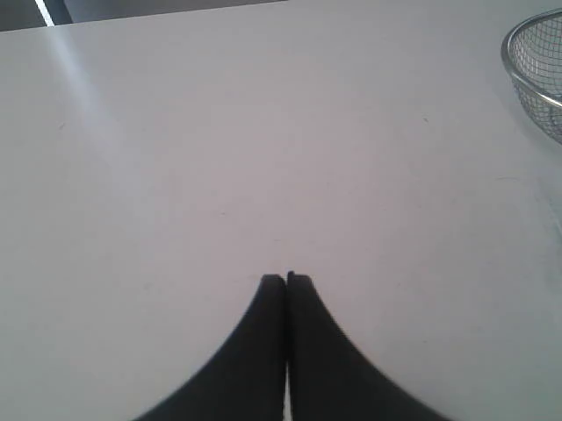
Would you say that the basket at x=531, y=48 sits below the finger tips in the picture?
No
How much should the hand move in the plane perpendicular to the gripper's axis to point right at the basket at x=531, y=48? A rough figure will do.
Right: 23 centimeters, then up: 5 centimeters
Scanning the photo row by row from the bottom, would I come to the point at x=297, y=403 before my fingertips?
Yes
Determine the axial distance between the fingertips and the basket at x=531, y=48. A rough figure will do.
32 centimeters
